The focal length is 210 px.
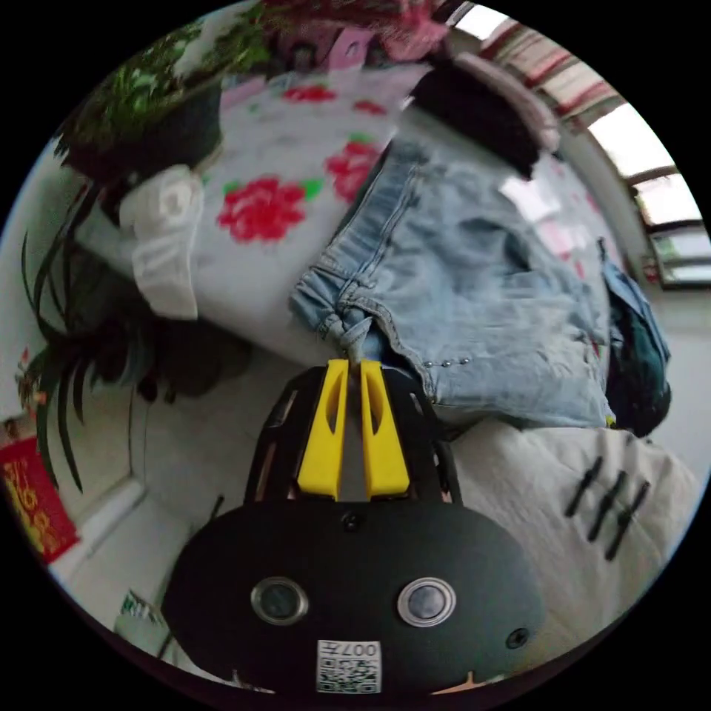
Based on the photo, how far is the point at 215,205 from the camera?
0.219m

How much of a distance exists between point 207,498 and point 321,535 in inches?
63.84

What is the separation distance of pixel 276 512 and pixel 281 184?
38.7cm

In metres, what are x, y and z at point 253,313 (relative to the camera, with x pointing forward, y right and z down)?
(0.249, -0.138, -0.065)

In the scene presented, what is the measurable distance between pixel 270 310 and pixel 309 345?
68 mm

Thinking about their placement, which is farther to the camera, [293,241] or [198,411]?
[198,411]

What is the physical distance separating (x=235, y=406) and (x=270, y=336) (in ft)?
3.420

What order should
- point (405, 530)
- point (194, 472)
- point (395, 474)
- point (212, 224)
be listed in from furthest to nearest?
point (194, 472) > point (212, 224) > point (395, 474) > point (405, 530)

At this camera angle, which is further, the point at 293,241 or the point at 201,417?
the point at 201,417

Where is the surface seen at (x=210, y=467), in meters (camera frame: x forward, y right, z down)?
(1.015, -0.932, 0.659)

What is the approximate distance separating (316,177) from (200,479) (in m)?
1.604

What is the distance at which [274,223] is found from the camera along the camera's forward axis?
0.792ft

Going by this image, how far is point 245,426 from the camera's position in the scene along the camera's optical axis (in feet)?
3.549

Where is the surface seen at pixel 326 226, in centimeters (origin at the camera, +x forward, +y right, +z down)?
(25.6, -4.6, -19.3)

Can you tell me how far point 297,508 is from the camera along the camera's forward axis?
49 millimetres

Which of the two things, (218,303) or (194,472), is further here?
(194,472)

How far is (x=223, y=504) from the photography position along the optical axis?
1017 millimetres

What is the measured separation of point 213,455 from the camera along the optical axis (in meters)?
1.025

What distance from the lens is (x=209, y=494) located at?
3.271ft

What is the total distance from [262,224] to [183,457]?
1.471 metres

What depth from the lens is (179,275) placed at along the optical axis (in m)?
0.211

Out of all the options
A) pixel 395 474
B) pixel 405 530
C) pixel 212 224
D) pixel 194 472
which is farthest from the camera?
pixel 194 472

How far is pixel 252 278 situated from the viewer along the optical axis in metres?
0.239
